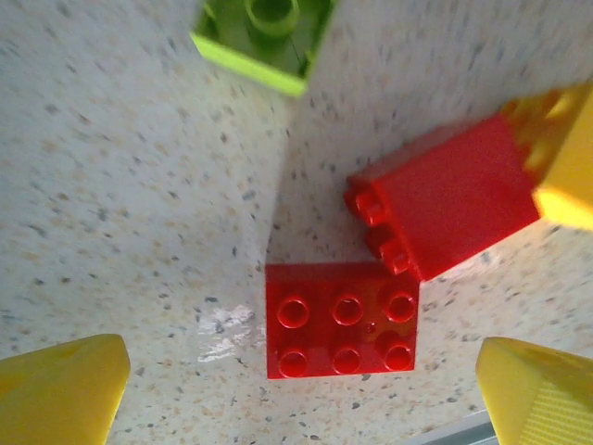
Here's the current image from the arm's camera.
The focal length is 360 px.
**Alignment to the tipped red brick seen at [445, 209], two components please: lateral and vertical.
1: 3.8 centimeters to the left, then 3.3 centimeters up 2: 3.8 centimeters to the right, then 3.3 centimeters up 3: 3.8 centimeters to the right, then 3.3 centimeters down 4: 3.8 centimeters to the left, then 3.3 centimeters down**
2

**Alignment to the lime green brick seen at [264, 37], two components please: lateral and vertical.
1: 1.0 centimeters to the left, then 7.3 centimeters up 2: 1.0 centimeters to the left, then 7.3 centimeters down**
1

**Alignment to the yellow-orange brick seen at [565, 158], two components please: lateral and vertical.
1: 7.1 centimeters to the left, then 4.5 centimeters up 2: 7.1 centimeters to the left, then 4.5 centimeters down 3: 7.1 centimeters to the right, then 4.5 centimeters down 4: 7.1 centimeters to the right, then 4.5 centimeters up**
4

**How far forward is the yellow-orange brick seen at [565, 158], measured from the fingertips along where the gripper points?
1: 9.6 centimeters 2: 18.0 centimeters 3: 2.7 centimeters 4: 5.1 centimeters**
3

